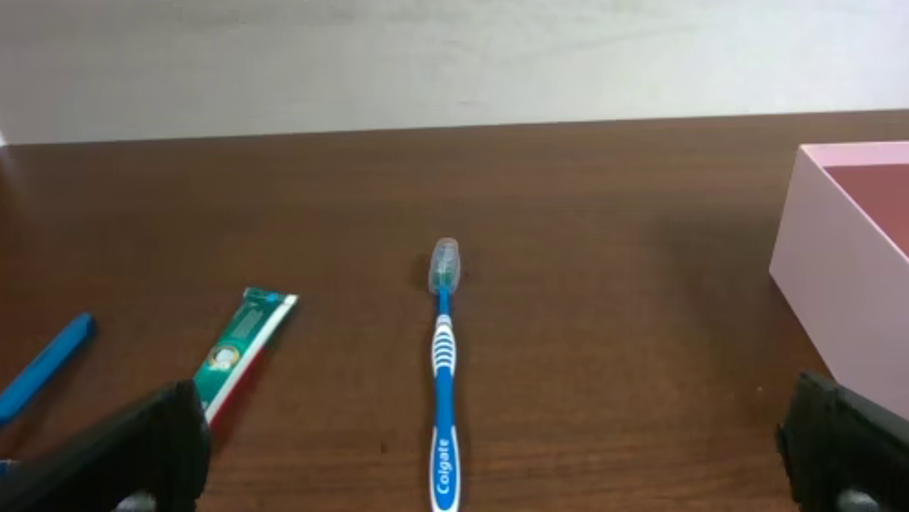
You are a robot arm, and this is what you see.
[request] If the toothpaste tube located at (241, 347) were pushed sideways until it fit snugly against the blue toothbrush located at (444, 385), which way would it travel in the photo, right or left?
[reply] right
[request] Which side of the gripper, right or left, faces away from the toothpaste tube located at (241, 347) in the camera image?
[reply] right
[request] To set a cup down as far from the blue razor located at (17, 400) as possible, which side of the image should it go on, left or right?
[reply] right
